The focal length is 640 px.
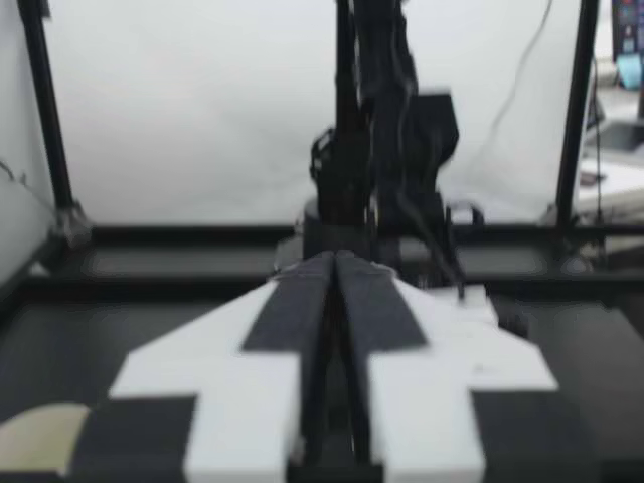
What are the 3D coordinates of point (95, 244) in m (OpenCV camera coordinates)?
(-0.359, 0.009, 0.934)

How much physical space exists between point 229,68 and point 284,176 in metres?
0.194

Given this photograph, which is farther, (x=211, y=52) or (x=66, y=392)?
(x=211, y=52)

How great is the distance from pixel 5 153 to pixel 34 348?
0.864ft

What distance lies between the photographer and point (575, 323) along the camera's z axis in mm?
717

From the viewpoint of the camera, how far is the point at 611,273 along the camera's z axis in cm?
80.4

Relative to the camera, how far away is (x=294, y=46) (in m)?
0.948

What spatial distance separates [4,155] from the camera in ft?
2.586

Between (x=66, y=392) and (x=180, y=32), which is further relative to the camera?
(x=180, y=32)

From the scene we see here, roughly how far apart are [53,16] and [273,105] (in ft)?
1.057

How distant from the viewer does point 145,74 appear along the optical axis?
92.9 cm

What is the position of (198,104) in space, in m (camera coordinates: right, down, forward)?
(-0.215, -0.201, 0.965)

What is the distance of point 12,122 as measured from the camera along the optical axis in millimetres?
808

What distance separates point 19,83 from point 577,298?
75.3cm

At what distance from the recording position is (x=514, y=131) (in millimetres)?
1005

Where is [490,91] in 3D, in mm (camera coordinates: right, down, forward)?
(227, -225, 984)

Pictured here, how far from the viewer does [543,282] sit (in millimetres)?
789

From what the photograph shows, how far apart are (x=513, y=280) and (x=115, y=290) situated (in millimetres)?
489

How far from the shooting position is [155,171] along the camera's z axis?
99.6 centimetres

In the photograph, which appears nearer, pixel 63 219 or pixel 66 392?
pixel 66 392

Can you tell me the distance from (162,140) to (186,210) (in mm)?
124
